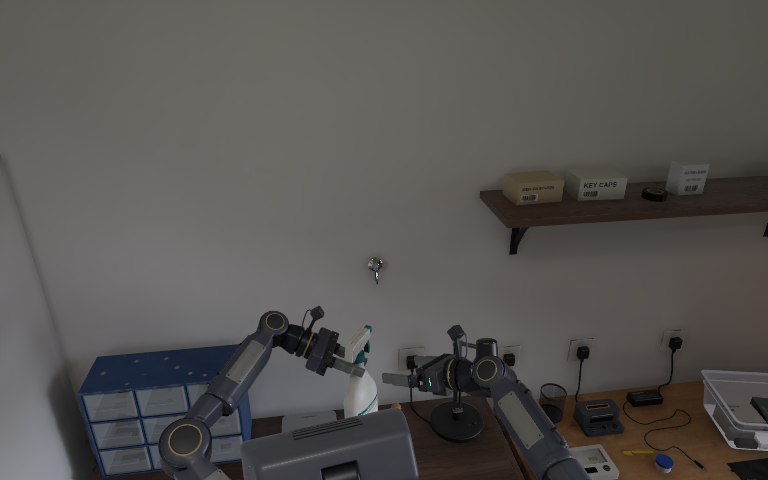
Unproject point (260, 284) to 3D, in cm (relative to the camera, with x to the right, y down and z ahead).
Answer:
(-35.3, 12.7, 152.7)

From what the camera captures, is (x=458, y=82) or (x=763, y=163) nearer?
(x=458, y=82)

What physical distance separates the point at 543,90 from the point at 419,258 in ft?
1.880

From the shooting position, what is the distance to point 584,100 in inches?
56.91

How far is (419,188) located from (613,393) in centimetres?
104.7

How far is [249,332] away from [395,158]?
0.673 m

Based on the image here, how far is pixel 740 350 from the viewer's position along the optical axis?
1.935m

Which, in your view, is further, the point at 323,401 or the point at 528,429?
the point at 323,401

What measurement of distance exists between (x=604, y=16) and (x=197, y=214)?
116.8cm

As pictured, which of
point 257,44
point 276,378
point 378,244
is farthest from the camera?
point 276,378

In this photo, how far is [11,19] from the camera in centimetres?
116.6

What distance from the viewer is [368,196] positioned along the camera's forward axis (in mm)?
1466

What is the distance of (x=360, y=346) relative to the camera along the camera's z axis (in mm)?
1219

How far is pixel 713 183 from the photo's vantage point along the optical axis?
1563mm

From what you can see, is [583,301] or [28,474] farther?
[583,301]

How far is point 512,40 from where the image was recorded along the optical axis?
4.428 feet

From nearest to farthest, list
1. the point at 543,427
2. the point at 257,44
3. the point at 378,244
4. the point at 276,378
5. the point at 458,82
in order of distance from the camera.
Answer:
the point at 543,427
the point at 257,44
the point at 458,82
the point at 378,244
the point at 276,378

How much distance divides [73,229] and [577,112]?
1369 millimetres

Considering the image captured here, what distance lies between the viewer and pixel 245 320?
1.569m

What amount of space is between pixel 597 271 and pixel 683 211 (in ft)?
1.212

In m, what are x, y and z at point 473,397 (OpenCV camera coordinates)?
(0.301, 0.530, 1.799)

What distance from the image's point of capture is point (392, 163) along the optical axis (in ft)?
4.713

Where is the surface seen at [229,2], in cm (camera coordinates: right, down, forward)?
(-35.2, -54.1, 121.7)
